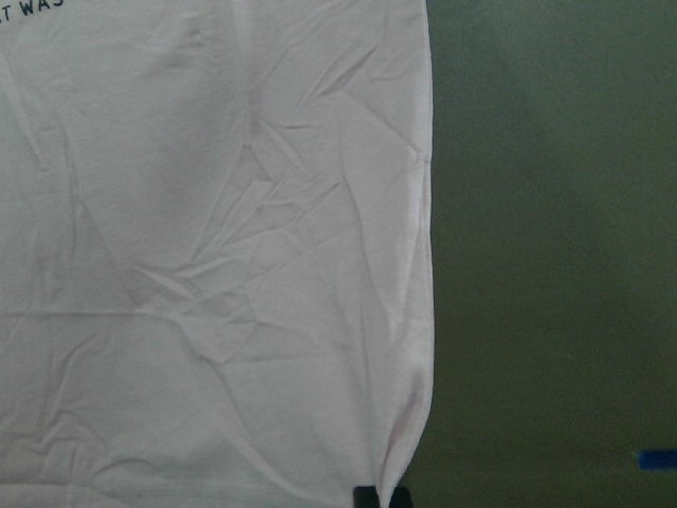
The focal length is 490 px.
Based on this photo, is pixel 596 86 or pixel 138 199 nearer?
pixel 596 86

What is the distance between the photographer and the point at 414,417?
17.5 centimetres

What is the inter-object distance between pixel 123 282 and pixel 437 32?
0.749ft

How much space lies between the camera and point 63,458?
0.959ft

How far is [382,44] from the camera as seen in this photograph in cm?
26.8

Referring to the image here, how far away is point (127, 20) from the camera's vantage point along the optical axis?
297 millimetres

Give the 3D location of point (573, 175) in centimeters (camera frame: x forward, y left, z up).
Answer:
(25.2, -12.0, 4.0)

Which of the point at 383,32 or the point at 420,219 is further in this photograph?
the point at 383,32

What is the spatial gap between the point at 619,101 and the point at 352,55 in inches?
5.53

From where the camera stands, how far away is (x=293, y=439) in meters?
0.245

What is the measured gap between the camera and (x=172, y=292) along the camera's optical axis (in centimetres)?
28.3

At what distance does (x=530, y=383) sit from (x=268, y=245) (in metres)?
0.157

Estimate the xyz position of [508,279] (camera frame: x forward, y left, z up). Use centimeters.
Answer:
(25.6, -8.8, -1.4)

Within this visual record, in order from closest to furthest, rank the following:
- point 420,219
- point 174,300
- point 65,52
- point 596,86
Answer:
point 420,219 → point 596,86 → point 174,300 → point 65,52

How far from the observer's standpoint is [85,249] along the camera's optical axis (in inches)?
11.55

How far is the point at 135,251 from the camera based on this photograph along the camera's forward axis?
28.5 centimetres

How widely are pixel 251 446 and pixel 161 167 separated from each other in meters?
0.164

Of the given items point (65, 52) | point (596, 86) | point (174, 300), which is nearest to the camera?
point (596, 86)

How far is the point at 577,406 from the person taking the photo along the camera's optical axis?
0.248 metres

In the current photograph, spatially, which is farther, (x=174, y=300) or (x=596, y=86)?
(x=174, y=300)

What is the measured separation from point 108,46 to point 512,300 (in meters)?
0.280

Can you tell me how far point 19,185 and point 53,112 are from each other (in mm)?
50

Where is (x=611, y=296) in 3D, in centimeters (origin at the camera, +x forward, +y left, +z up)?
(24.7, -13.7, -2.2)
